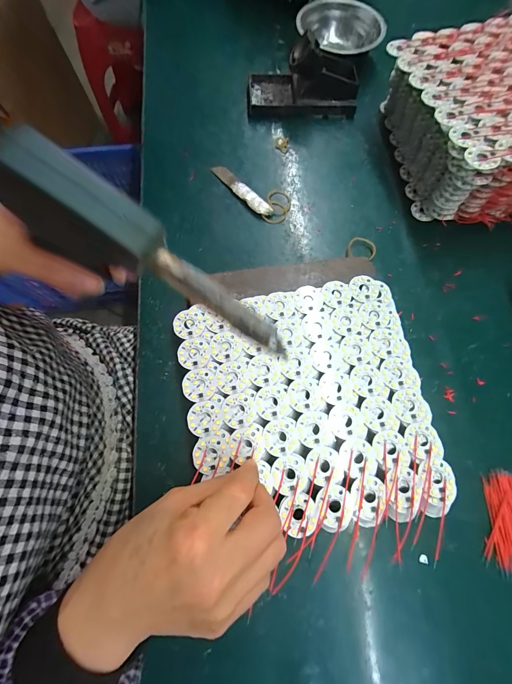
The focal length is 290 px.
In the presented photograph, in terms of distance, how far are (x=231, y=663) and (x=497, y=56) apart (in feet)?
2.085

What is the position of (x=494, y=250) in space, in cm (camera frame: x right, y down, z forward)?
(27.5, -10.5, 33.3)

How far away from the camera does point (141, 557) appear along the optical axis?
17.1cm

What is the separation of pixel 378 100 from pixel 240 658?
672mm

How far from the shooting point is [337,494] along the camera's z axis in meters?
0.251

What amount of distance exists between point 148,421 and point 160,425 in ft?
0.043

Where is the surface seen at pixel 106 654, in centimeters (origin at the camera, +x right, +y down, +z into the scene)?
(-8.6, 17.9, 17.5)

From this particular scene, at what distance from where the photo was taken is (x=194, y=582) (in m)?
0.162

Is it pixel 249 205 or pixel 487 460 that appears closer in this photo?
pixel 487 460

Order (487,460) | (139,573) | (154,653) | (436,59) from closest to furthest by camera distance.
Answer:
(139,573) < (154,653) < (487,460) < (436,59)

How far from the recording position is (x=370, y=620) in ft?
0.785

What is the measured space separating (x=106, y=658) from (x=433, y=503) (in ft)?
0.829

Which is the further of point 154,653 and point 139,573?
point 154,653

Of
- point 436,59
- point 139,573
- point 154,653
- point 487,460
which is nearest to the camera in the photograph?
point 139,573

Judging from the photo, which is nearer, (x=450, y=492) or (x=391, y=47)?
(x=450, y=492)

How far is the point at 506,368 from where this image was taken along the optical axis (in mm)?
305

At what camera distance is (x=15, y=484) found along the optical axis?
0.183 metres

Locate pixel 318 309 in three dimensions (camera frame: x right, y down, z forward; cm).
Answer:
(6.4, -3.4, 30.3)

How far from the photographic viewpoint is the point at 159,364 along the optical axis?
0.988ft

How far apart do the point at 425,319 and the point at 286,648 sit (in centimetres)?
32.0

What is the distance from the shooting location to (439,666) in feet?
0.762

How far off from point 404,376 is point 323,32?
1.746ft

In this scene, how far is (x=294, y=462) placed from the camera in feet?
0.848
